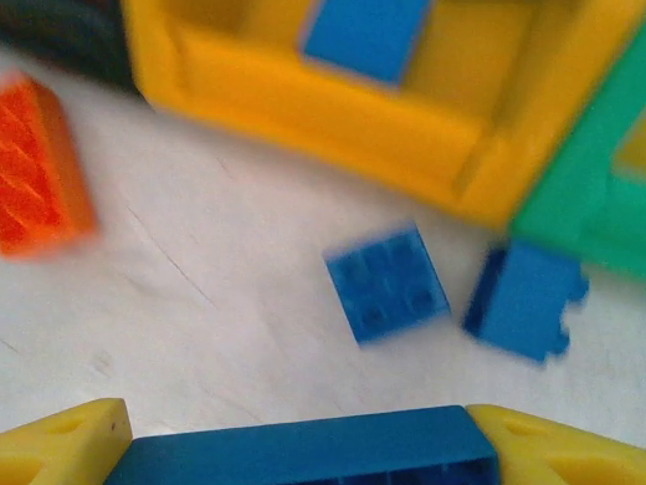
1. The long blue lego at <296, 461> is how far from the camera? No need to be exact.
71 millimeters
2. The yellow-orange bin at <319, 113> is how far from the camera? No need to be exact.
140 millimeters
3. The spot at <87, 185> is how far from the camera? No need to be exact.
191 millimeters
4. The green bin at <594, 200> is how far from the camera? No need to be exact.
126 millimeters
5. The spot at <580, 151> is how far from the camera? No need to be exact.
118 millimeters
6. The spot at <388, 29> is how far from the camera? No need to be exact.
145 millimeters
